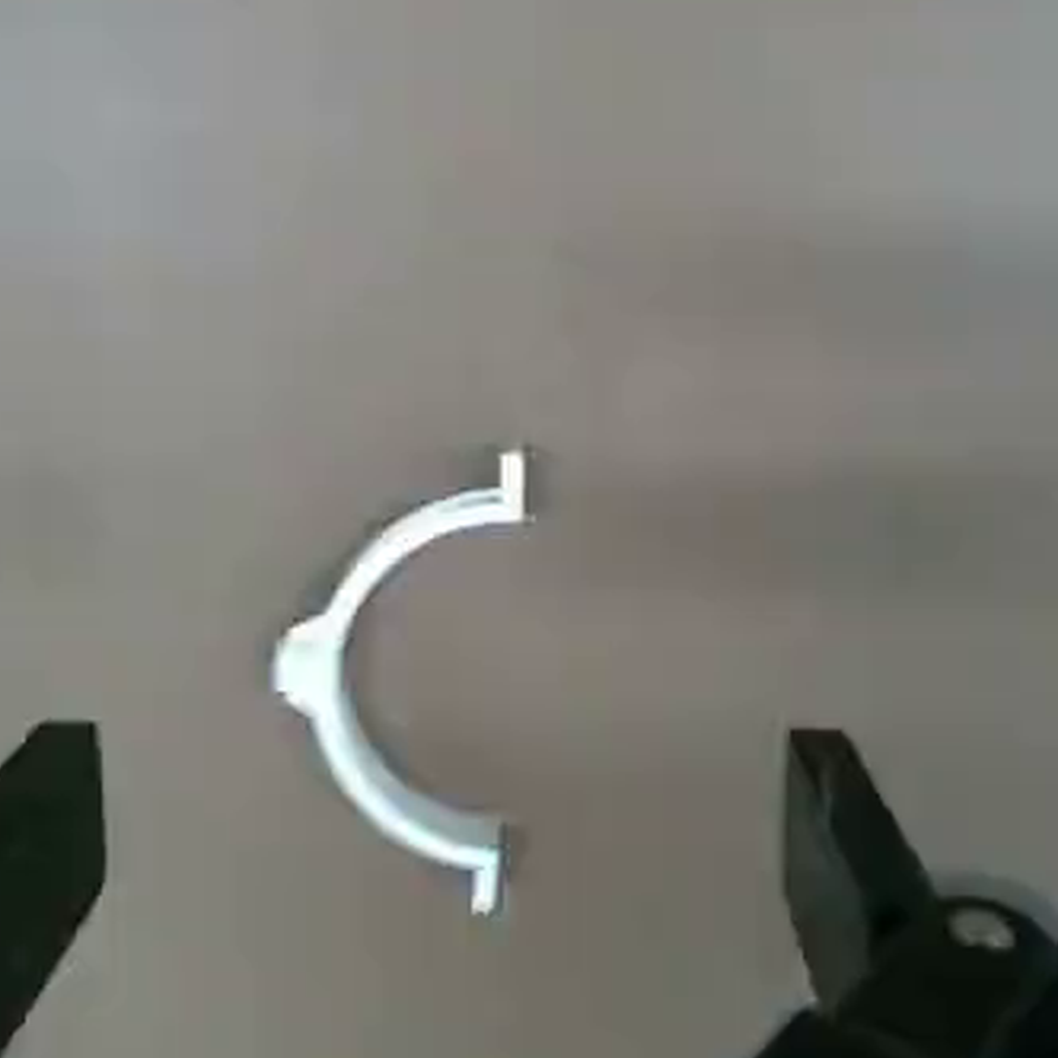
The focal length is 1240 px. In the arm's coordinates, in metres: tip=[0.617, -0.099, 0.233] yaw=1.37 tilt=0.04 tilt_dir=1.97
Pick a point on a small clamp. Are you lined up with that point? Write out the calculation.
Small clamp: pixel (310, 667)
Spot straight below the gripper: (476, 437)
Error right in the picture ≈ -0.052 m
Error up in the picture ≈ -0.074 m
Picture right, in the arm's axes = (cos(yaw), sin(yaw)) = (cos(1.37), sin(1.37)) = (0.199, 0.980)
Picture up, in the arm's axes = (-sin(yaw), cos(yaw)) = (-0.980, 0.199)
Move = error right × picture right + error up × picture up = -0.052 × (0.199, 0.980) + (-0.074) × (-0.980, 0.199) = (0.062, -0.066) m
Target = tip + move = (0.617, -0.099) + (0.062, -0.066) = (0.679, -0.165) m
Distance to move = √(0.062² + (-0.066)²) = 0.091 m
Lined up (within 0.02 m)? 0.091 ≥ 0.02, so no
